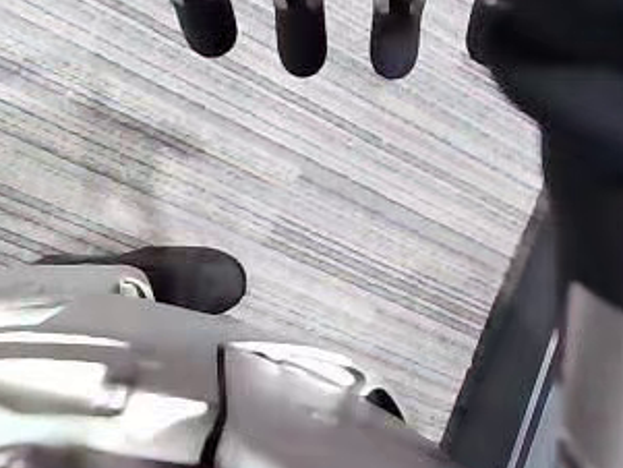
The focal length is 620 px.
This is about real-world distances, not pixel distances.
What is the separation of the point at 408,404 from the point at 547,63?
625 millimetres

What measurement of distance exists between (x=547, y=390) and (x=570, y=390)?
50.1 cm

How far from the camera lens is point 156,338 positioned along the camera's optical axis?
15.8cm

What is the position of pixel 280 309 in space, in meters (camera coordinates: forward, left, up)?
(0.618, 0.028, -0.073)

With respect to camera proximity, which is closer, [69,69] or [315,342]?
[69,69]

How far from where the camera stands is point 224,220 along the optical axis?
0.60 metres

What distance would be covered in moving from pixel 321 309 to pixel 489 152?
253 mm

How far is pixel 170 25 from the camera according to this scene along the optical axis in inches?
23.15

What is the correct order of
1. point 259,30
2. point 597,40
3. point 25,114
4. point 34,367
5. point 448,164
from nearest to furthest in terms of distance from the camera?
point 597,40 < point 34,367 < point 25,114 < point 259,30 < point 448,164

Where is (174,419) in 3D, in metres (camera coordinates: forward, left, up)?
(0.122, 0.025, -0.035)

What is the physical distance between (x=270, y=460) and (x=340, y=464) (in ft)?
0.04

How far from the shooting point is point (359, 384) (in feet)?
0.58

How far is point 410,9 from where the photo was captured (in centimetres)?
16.7

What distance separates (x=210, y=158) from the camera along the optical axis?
0.60m

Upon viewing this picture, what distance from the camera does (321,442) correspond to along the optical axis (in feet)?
0.34

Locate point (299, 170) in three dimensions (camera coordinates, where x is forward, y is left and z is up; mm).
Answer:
(621, 11, 63)

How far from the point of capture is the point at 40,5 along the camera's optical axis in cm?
56.1

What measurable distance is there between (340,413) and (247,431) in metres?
0.02

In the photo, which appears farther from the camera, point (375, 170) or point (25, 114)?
point (375, 170)

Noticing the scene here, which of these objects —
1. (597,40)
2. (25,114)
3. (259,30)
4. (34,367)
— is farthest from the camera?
(259,30)

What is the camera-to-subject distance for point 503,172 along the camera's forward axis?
0.68 m

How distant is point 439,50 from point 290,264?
0.28m

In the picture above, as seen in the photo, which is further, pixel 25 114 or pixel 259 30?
pixel 259 30
